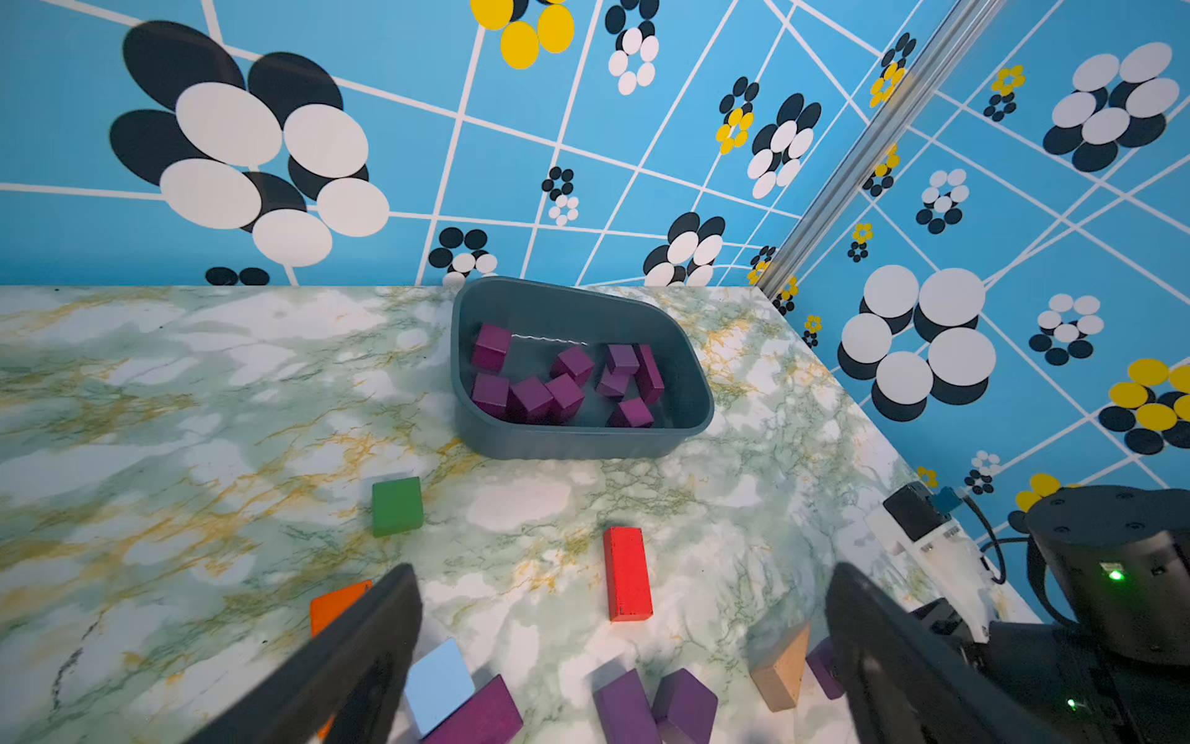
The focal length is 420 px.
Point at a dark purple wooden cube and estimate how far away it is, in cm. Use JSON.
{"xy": [683, 706], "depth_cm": 26.3}
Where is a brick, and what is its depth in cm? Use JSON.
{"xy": [477, 719], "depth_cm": 23.1}
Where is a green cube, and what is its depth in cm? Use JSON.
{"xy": [398, 515], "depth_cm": 28.2}
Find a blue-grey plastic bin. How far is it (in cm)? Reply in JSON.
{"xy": [551, 314], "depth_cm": 44.2}
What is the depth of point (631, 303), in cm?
46.3
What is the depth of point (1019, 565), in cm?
57.2
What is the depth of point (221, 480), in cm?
26.6
